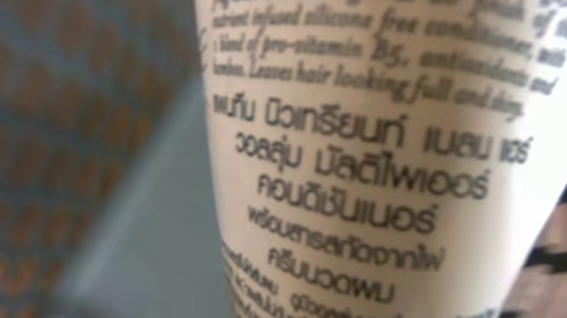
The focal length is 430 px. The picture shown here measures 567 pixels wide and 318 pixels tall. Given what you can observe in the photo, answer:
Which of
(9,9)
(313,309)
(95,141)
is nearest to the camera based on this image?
(313,309)

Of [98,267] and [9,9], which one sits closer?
[9,9]

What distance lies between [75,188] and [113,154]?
0.104ft

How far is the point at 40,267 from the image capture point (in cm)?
29.2

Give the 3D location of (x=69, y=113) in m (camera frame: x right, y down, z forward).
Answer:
(-0.118, -0.025, 0.249)

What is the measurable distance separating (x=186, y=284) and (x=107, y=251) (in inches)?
2.42

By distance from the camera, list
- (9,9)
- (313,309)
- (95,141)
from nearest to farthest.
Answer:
(313,309) < (9,9) < (95,141)

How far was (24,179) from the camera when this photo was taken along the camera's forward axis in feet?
0.823

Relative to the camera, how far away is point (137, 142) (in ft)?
1.011

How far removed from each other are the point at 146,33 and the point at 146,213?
0.127 meters

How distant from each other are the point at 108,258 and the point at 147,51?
5.87 inches

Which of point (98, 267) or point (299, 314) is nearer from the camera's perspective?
point (299, 314)

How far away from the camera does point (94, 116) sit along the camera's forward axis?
26.6cm

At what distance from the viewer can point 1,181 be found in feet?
0.789

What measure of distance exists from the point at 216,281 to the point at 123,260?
2.73 inches

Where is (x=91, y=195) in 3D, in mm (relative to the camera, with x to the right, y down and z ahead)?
(-128, 25, 298)

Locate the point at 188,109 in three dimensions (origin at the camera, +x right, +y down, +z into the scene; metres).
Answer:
(-0.068, -0.036, 0.320)

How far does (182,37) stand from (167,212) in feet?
0.398

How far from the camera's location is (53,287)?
12.13 inches

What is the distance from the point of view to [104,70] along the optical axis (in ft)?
0.824

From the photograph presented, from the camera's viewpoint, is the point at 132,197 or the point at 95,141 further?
the point at 132,197

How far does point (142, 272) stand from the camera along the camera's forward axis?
0.311 m

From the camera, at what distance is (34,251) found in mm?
283
